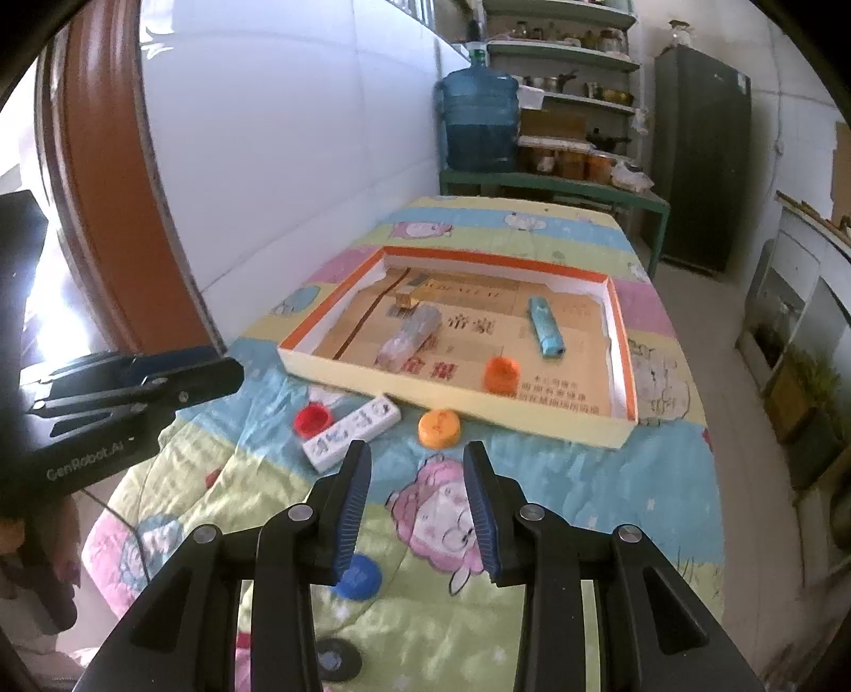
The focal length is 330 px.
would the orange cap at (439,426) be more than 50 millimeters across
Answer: no
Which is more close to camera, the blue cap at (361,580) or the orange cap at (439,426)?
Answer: the blue cap
